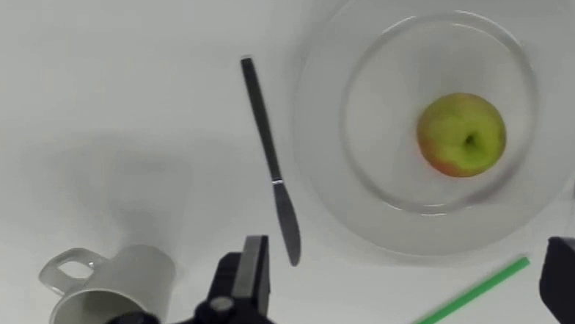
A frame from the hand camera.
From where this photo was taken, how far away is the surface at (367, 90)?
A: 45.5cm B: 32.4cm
A
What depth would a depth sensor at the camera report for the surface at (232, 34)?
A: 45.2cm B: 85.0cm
A
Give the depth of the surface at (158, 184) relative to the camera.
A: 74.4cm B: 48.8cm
B
